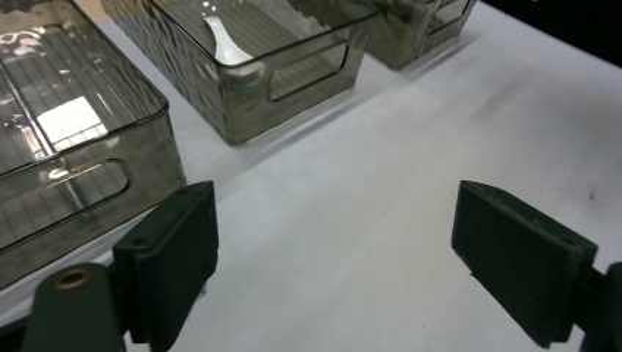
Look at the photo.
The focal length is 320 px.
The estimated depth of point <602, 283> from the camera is 6.2 centimetres.
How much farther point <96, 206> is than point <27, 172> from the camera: 4.0 centimetres.
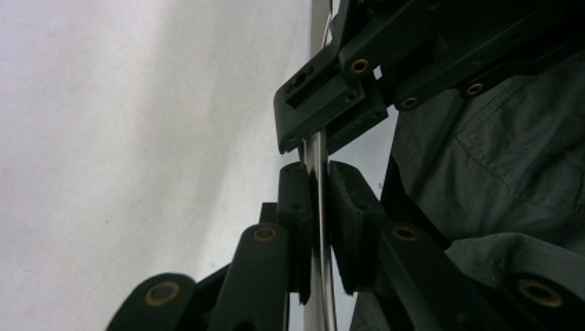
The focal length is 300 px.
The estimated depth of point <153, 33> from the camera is 15.0 centimetres.
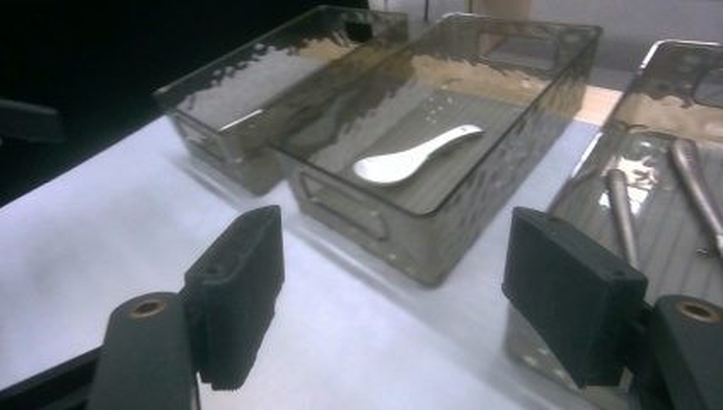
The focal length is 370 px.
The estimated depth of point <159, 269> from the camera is 32.1 centimetres.
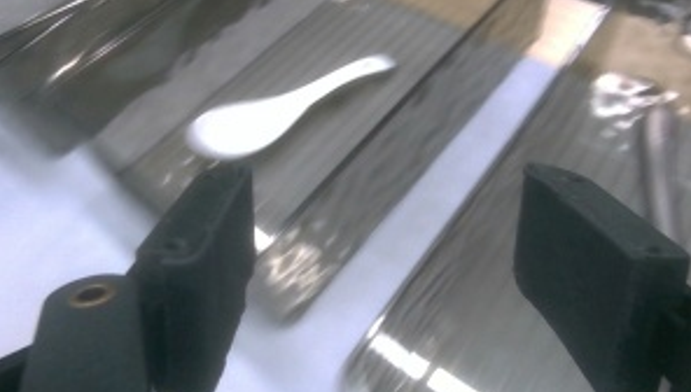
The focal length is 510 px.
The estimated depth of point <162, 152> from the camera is 31.3 centimetres.
